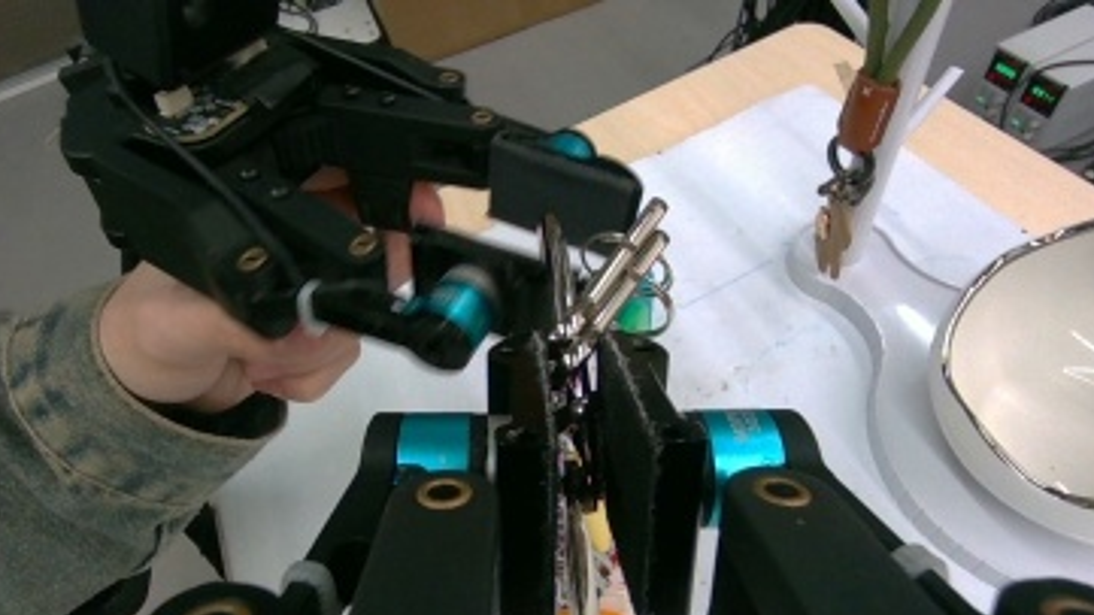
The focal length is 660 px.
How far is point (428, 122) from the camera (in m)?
0.176
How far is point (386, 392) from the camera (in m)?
0.419
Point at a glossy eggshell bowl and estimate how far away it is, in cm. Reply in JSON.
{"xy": [1040, 337], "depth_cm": 31.2}
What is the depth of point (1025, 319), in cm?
30.8
